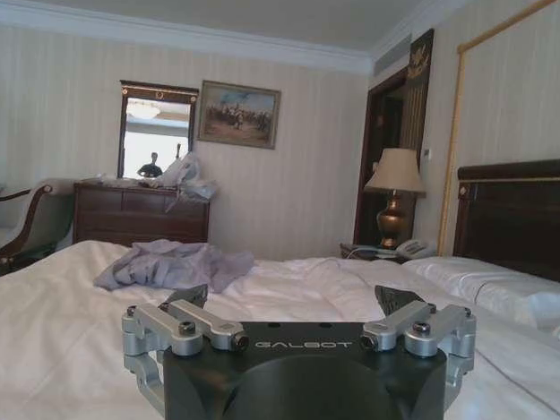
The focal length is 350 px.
(1) Where in the image can you see a bed?
Solution: (46, 334)
(2) Depth reading at pixel (107, 156)?
Solution: about 3.41 m
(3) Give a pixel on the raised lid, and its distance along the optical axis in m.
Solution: no raised lid in this image
